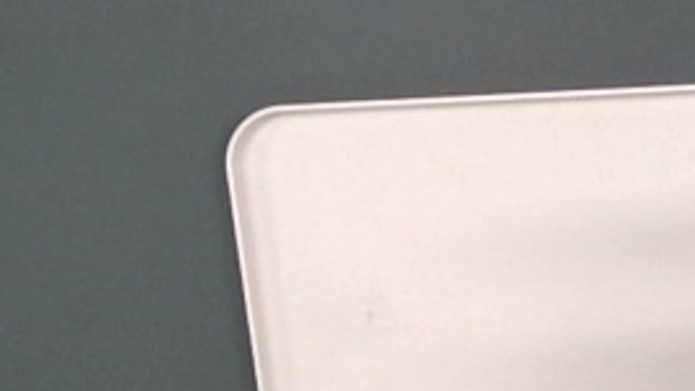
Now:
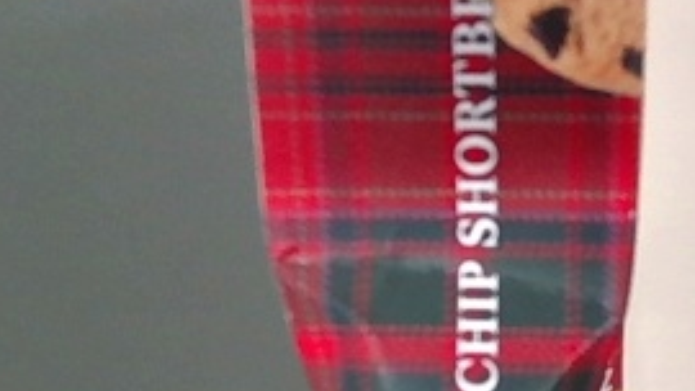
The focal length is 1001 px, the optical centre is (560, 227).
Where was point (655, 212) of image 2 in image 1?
[308, 308]
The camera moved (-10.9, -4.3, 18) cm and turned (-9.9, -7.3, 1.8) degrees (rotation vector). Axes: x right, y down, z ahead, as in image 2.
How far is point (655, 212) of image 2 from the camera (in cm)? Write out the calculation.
Match in image 1: (308, 308)
Lens distortion: small
Without the rotation = (308, 308) rotated by (9.9, 7.3, -1.8) degrees = (440, 140)
Parallax in x = 440 - 655 = -215 px
Pixels from centre = 440 - 560 = -120 px
Depth = (focal length × move right - pixels from centre × move ahead) / parallax = (1001 × (-10.9) - (-120) × 18) / (-215) = (-10910.9 - (-2160)) / (-215) = -8750.9 / (-215) = 40.7 cm
